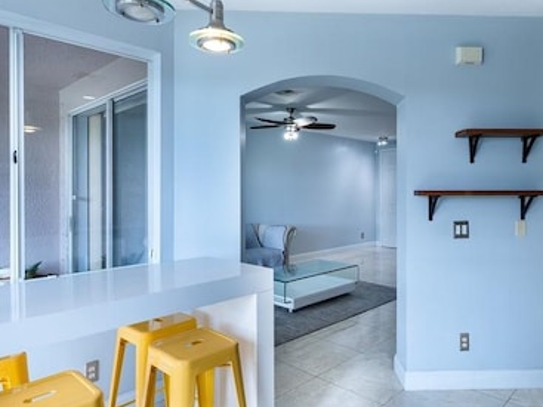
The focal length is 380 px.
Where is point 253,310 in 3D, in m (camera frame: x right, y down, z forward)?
(-0.06, 0.49, 1.82)

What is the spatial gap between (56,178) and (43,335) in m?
1.46

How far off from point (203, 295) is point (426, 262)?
1.67 meters

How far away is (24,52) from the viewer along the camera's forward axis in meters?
2.30

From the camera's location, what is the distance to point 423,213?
8.39 feet

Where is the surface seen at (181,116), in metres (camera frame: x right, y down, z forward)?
(-0.60, -0.61, 2.75)

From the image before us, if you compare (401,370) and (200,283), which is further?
(401,370)

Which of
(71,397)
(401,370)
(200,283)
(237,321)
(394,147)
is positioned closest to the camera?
(71,397)

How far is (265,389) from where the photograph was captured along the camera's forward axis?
1881 millimetres

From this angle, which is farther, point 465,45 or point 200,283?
point 465,45

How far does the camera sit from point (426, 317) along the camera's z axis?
259 centimetres

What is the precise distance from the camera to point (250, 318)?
72.5 inches

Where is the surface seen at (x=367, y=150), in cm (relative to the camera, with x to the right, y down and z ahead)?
(237, -130, 886)

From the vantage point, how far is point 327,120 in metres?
6.35

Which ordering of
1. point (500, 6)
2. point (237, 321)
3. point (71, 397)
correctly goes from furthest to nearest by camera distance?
point (500, 6) > point (237, 321) > point (71, 397)

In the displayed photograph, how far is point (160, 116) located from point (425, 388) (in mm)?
2638

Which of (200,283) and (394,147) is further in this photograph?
(394,147)

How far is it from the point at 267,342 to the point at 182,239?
1.15 metres

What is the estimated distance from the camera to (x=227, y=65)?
8.81ft

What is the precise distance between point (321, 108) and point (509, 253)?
3.37 meters

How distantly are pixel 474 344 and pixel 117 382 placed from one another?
7.35 ft

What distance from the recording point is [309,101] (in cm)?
485

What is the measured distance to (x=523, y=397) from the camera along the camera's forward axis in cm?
241
